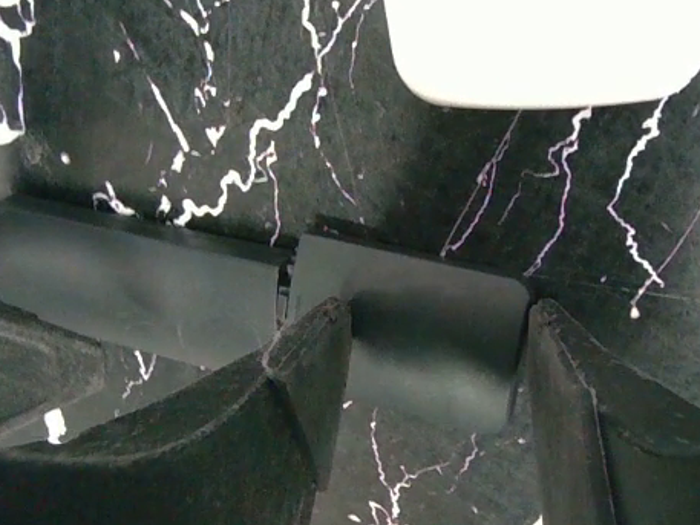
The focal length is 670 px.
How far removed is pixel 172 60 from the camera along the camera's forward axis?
0.527 feet

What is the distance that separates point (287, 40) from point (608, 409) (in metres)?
0.103

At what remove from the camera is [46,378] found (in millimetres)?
162

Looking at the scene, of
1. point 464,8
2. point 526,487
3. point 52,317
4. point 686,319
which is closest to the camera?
point 464,8

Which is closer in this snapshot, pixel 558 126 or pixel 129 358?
pixel 558 126

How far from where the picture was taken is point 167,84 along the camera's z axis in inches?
6.50

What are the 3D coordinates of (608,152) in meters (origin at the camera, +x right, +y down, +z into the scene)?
(0.051, -0.022, 0.123)

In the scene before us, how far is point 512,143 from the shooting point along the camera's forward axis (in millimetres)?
131

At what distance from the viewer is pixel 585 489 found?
7.5 cm

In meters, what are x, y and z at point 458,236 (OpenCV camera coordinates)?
(0.025, -0.006, 0.148)

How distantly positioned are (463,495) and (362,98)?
0.116 metres

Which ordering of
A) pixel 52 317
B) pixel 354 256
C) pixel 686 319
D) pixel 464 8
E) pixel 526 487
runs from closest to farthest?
1. pixel 464 8
2. pixel 686 319
3. pixel 354 256
4. pixel 526 487
5. pixel 52 317

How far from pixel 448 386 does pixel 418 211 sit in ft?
0.134

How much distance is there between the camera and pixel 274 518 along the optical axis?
0.302 ft

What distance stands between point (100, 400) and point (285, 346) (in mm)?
154

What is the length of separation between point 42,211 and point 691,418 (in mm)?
180

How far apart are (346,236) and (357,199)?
1.0 cm

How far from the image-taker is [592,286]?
13.9 cm

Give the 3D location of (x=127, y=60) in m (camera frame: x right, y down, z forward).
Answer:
(-0.052, -0.048, 0.167)

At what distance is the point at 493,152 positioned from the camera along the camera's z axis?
0.134m

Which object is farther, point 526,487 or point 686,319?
point 526,487

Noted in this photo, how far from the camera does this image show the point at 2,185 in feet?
0.694

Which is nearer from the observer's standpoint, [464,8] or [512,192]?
[464,8]
